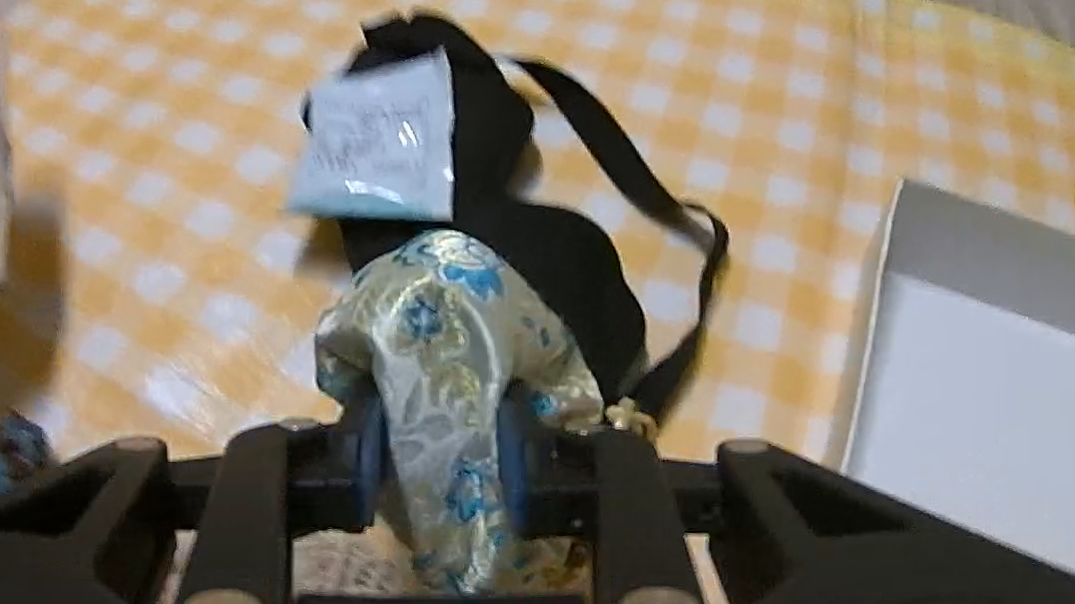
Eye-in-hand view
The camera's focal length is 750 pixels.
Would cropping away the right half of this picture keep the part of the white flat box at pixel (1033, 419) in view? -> No
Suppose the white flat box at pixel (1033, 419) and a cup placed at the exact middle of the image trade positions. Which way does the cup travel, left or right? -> Right
